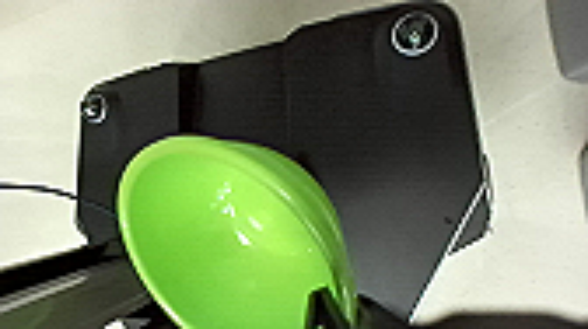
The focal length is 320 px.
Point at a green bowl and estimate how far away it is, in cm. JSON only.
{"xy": [222, 239], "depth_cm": 18.7}
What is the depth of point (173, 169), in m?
0.167
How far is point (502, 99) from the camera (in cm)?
61.3
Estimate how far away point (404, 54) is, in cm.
40.2
